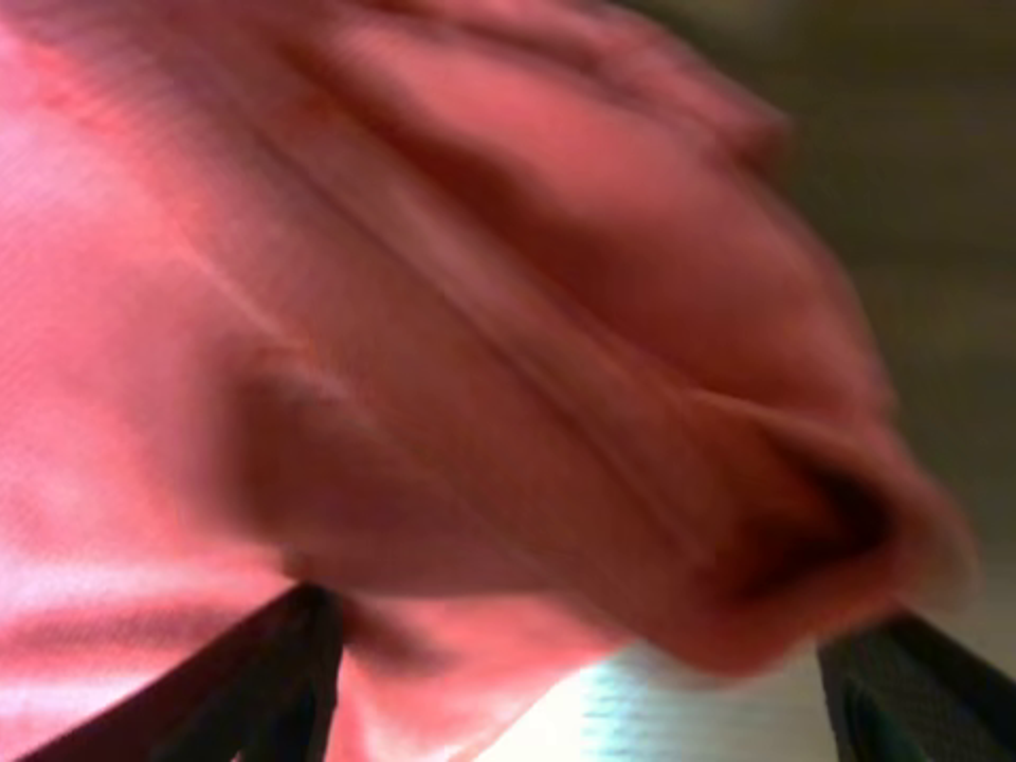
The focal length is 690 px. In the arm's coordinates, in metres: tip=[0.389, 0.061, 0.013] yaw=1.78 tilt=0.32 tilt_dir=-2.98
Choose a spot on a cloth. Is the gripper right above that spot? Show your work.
Cloth: pixel (384, 327)
Spot straight below the gripper: (571, 590)
Offset right in the image ≈ -0.029 m
Offset up in the image ≈ 0.041 m
Image right, in the arm's axes = (cos(yaw), sin(yaw)) = (cos(1.78), sin(1.78)) = (-0.208, 0.978)
Image up, in the arm's axes = (-sin(yaw), cos(yaw)) = (-0.978, -0.208)
Move = offset right × image right + offset up × image up = -0.029 × (-0.208, 0.978) + 0.041 × (-0.978, -0.208) = (-0.034, -0.037) m
Target = tip + move = (0.389, 0.061) + (-0.034, -0.037) = (0.355, 0.024) m
Length of the move = √((-0.034)² + (-0.037)²) = 0.050 m
Lined up (within 0.02 m)? 0.050 ≥ 0.02, so no
